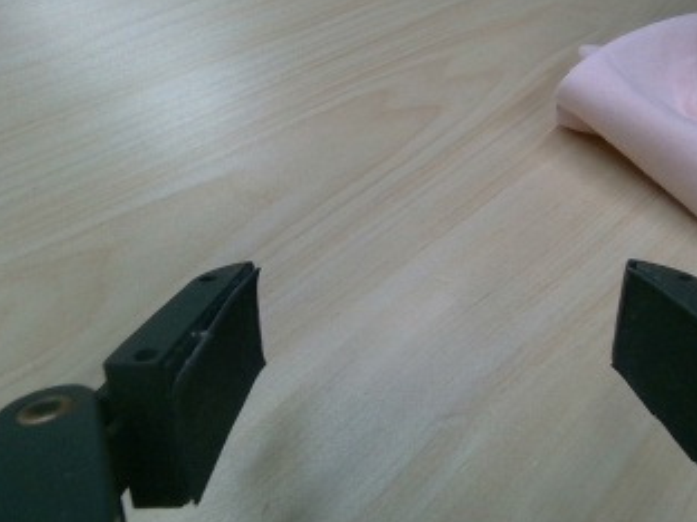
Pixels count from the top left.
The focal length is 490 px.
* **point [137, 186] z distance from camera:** 7 in
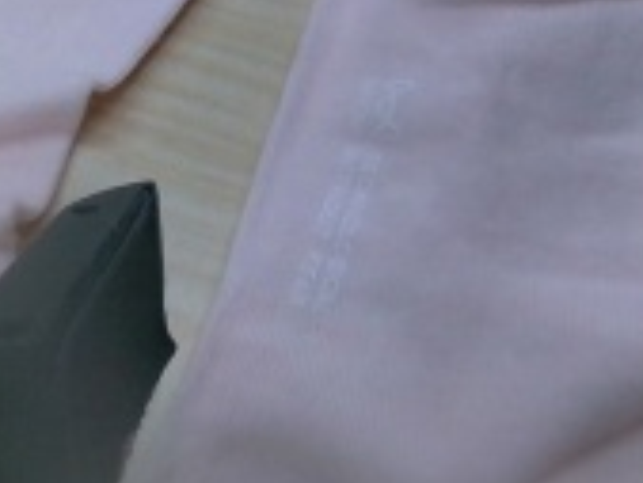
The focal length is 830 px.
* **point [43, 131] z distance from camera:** 6 in
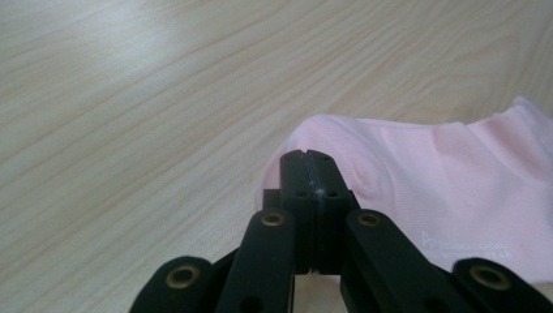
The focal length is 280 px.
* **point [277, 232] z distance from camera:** 3 in
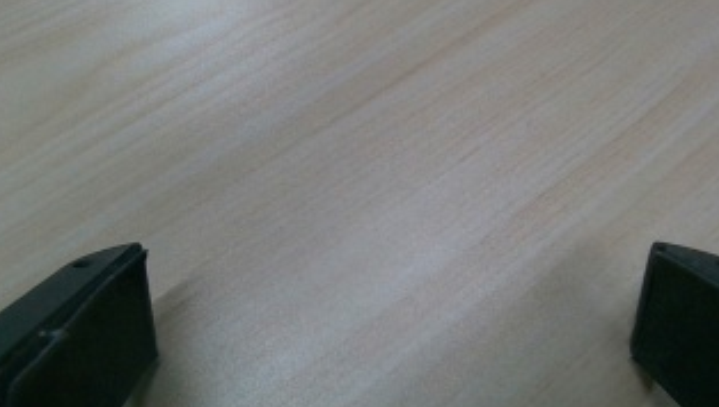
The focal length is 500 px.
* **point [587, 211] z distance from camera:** 5 in
